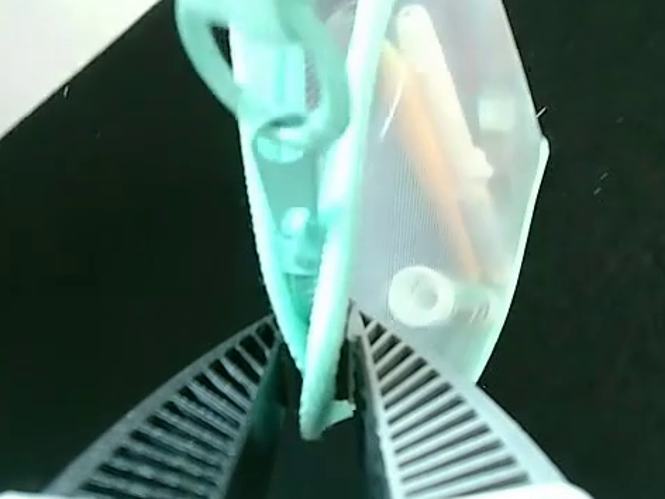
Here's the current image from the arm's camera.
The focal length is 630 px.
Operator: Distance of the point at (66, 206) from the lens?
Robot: 16.9 in
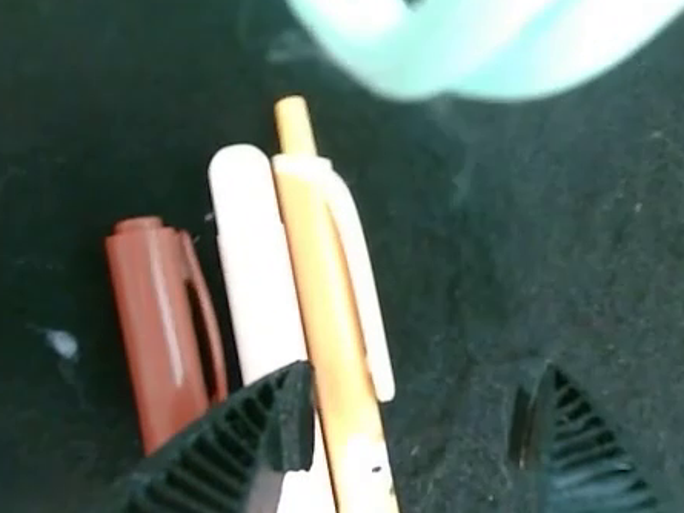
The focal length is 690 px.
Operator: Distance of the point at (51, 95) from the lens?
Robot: 5.1 in
